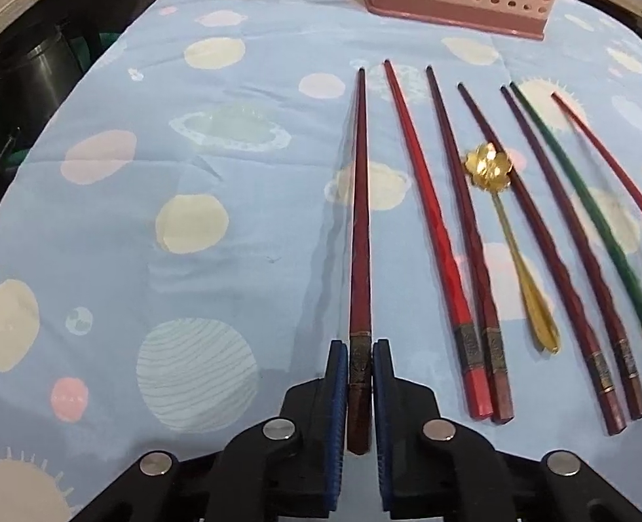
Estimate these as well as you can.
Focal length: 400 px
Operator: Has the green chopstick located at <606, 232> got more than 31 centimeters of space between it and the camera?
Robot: nope
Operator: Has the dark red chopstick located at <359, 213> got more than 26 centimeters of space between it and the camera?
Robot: nope
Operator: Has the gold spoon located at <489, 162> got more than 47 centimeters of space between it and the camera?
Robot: nope
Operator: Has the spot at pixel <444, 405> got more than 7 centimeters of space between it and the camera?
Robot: yep
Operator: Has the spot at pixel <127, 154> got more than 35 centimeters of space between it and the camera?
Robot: nope
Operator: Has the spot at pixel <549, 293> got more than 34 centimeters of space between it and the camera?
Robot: nope
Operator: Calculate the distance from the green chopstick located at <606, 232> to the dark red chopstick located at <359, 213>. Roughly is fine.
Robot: around 14 centimeters
